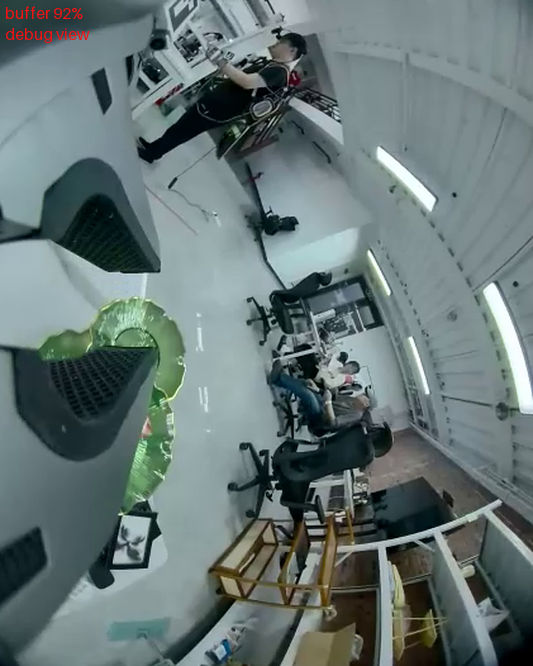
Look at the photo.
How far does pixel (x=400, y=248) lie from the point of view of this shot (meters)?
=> Close to 3.18 metres.
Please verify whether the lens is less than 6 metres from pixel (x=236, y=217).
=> yes
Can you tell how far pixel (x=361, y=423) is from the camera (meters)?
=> The depth is 1.37 metres.
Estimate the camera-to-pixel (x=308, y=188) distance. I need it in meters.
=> Its depth is about 4.08 metres.
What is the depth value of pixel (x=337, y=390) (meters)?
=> Somewhere near 2.63 metres.
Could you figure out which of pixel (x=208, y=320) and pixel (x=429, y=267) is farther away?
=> The farther one is pixel (x=429, y=267).
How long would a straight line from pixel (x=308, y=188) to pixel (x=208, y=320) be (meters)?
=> I'd say 4.67 metres.
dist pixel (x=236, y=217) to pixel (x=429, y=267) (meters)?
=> The distance is about 3.49 metres.
